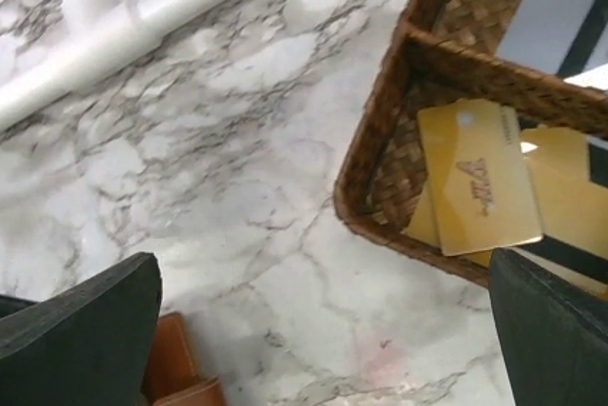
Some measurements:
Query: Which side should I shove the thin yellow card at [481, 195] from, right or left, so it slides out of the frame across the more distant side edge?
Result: right
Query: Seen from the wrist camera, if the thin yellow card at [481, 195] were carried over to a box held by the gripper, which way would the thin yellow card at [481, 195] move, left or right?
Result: left
